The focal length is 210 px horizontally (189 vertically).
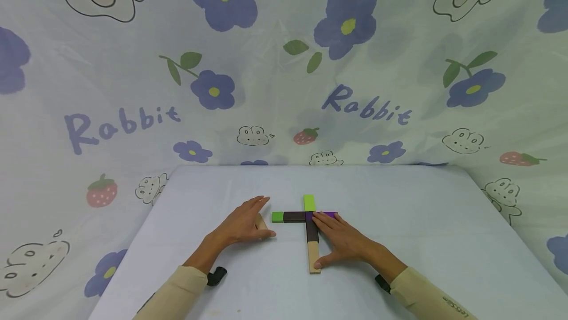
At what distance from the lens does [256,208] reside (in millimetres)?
525

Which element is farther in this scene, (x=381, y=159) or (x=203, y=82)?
(x=381, y=159)

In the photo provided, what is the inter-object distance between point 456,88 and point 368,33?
27.9cm

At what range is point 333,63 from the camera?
432 mm

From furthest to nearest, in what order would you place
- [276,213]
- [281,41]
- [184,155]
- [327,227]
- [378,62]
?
[184,155]
[276,213]
[327,227]
[378,62]
[281,41]

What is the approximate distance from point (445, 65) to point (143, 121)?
0.714 m

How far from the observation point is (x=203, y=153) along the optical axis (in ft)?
2.224

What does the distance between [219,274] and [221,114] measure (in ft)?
1.375

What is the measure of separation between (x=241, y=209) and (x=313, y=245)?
0.676ft

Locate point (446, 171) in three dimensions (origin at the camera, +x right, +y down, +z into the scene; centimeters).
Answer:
(52.8, 4.5, 71.5)

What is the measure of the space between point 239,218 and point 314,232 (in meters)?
0.195

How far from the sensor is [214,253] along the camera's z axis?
42.2 cm

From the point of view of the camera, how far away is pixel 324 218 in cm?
53.7

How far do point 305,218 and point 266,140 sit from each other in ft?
0.896

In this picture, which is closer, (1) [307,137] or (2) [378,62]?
(2) [378,62]

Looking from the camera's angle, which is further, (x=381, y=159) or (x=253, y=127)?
(x=381, y=159)

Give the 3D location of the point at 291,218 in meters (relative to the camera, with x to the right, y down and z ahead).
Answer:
(-0.004, 0.179, 0.563)

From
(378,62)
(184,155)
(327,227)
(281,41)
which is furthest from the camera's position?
(184,155)

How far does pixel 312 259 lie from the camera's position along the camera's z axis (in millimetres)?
484

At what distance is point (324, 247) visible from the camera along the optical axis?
51.6 centimetres

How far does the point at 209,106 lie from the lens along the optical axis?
51.6 centimetres

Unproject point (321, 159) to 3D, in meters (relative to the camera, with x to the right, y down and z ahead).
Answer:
(0.098, -0.002, 0.702)

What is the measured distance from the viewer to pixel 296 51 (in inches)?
16.22
